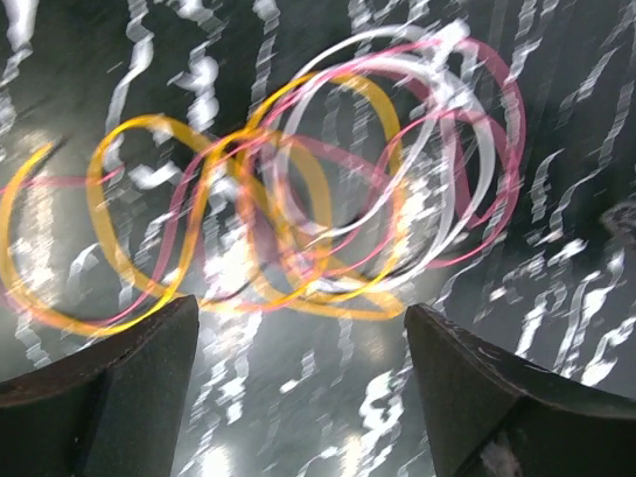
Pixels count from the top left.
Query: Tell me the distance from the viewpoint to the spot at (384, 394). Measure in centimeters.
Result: Looks like 27.2 centimeters.
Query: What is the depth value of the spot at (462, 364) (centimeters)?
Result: 9.7 centimeters or so.
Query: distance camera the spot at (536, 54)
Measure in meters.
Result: 0.238 meters or so.
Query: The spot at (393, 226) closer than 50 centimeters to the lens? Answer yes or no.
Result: Yes.
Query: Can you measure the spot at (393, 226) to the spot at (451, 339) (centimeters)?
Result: It's about 13.2 centimeters.
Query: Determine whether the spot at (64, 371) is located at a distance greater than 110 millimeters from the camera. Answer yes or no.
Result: No.
